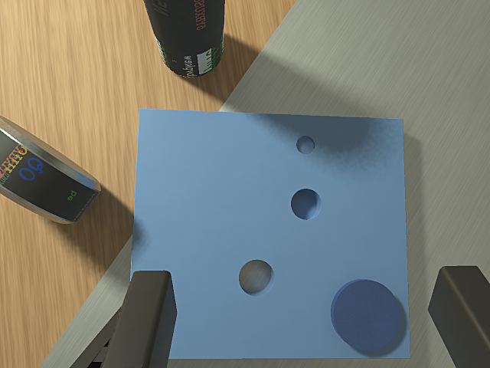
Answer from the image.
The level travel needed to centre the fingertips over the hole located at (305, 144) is 10 cm.
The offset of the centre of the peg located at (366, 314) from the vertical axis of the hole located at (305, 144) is 13 cm.
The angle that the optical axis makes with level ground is 82°.
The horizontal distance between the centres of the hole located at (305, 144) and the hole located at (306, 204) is 5 cm.
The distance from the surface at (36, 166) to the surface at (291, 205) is 18 cm.
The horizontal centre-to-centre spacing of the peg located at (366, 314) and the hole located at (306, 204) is 9 cm.
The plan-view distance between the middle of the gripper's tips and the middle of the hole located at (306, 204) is 6 cm.
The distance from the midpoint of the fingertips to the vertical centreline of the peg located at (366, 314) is 10 cm.
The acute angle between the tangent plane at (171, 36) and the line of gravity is 0°.
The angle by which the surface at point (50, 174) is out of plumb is 56°.
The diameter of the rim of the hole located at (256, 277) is 3 cm.
